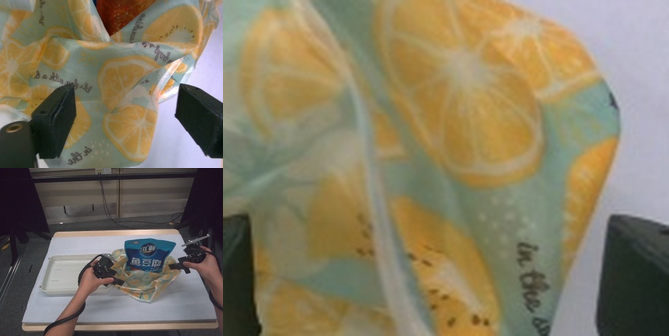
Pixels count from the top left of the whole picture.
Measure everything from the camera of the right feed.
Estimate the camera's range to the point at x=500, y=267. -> Roughly 11.4 cm.
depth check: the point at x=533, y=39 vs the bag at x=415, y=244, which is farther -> The point at x=533, y=39.
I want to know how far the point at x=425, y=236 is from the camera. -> Roughly 10.0 cm.
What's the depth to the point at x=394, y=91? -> Roughly 10.7 cm.
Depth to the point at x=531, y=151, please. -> Roughly 11.7 cm.
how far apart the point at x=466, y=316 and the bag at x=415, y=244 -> Roughly 2.2 cm.
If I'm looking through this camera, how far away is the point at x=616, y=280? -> Roughly 9.5 cm.
